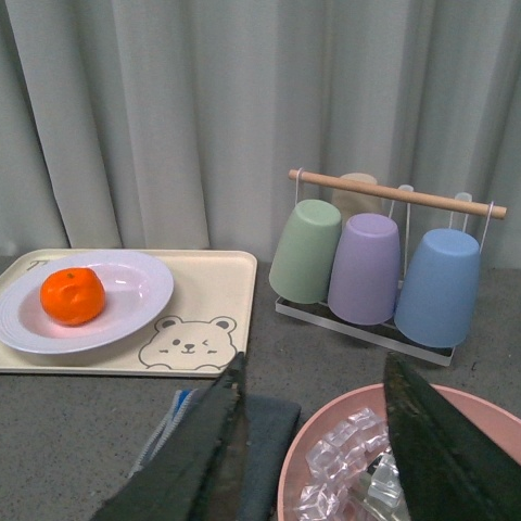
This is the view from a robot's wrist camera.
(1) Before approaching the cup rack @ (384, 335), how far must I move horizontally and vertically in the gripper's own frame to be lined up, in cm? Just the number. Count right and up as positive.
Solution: [12.9, -26.5]
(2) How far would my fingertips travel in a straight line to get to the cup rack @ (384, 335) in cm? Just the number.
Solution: 44.6
